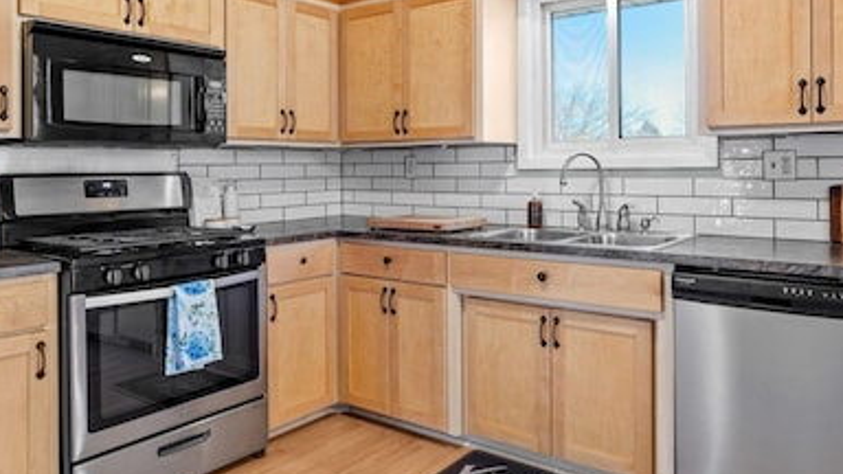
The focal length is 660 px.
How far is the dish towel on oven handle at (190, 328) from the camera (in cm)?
250.0
